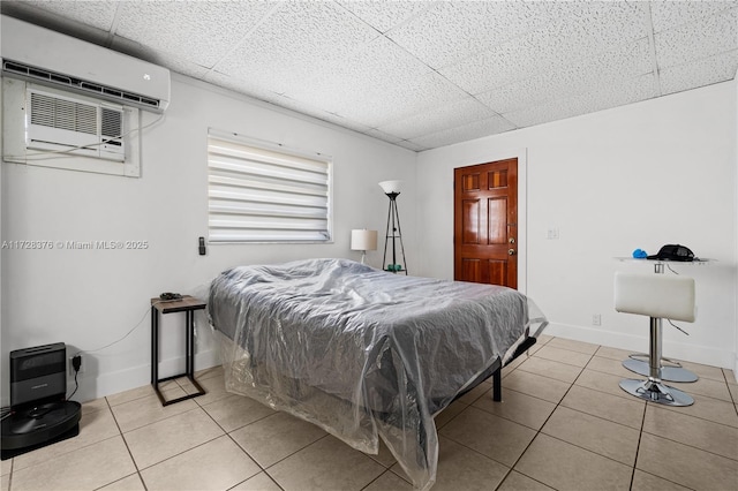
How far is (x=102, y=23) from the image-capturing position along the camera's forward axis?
2111mm

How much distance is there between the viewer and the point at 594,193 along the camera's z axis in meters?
3.58

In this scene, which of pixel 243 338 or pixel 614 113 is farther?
pixel 614 113

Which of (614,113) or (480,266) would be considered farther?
(480,266)

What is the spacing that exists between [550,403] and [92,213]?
345cm

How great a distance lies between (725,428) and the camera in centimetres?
197

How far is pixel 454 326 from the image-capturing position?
1745 mm

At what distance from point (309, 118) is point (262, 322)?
2.48 meters

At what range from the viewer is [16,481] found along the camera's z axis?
1.55 meters

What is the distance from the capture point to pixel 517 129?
4.11 meters

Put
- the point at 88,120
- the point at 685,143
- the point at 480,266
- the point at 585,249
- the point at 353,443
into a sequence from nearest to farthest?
1. the point at 353,443
2. the point at 88,120
3. the point at 685,143
4. the point at 585,249
5. the point at 480,266

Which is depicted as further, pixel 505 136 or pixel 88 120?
pixel 505 136

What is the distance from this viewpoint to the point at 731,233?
2877 mm

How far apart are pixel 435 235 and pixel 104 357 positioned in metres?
3.98

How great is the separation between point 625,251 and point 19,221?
4977 mm

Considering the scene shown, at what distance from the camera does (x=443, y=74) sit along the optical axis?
2750mm

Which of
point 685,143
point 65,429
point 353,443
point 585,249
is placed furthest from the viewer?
point 585,249

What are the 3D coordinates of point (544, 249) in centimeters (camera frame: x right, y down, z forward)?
(206, 5, 392)

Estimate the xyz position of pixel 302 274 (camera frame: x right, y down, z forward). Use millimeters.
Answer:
(-592, 262, 2988)

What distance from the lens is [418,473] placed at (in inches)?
52.6

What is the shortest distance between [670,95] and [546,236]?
170 cm

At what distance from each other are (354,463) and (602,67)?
3275 mm

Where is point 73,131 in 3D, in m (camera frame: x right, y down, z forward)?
(-2.00, -0.77, 2.26)
